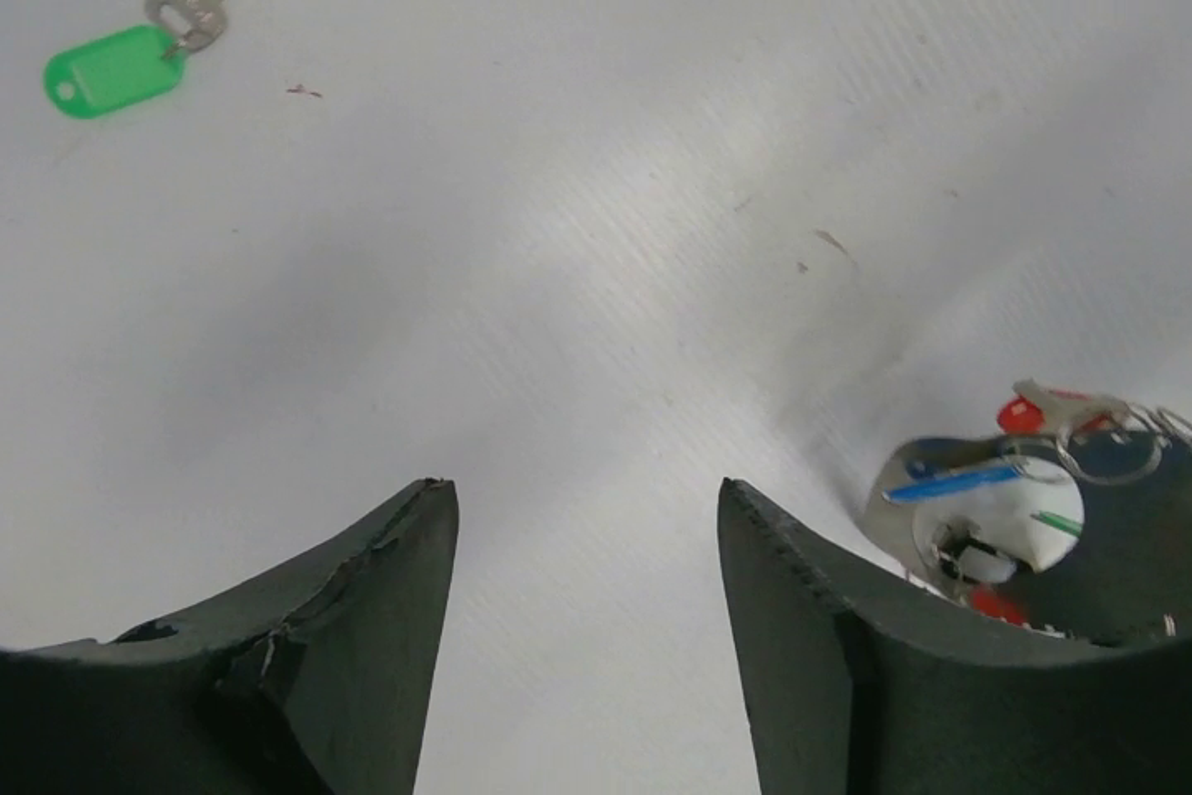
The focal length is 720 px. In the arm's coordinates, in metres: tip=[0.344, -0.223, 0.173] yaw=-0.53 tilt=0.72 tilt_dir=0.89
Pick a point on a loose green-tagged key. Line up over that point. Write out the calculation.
Loose green-tagged key: pixel (113, 70)
Going straight down, the gripper lands at: (544, 387)
Offset right in the picture ≈ -0.154 m
Offset up in the picture ≈ 0.119 m
Picture right, in the arm's axes = (cos(yaw), sin(yaw)) = (cos(-0.53), sin(-0.53)) = (0.863, -0.506)
Picture up, in the arm's axes = (-sin(yaw), cos(yaw)) = (0.506, 0.863)
Move = offset right * picture right + offset up * picture up = -0.154 * (0.863, -0.506) + 0.119 * (0.506, 0.863) = (-0.073, 0.181) m
Target = tip + move = (0.344, -0.223) + (-0.073, 0.181) = (0.271, -0.042) m
Length of the move = sqrt((-0.073)^2 + 0.181^2) = 0.195 m
Lined up already (within 0.02 m)? 0.195 >= 0.02, so no
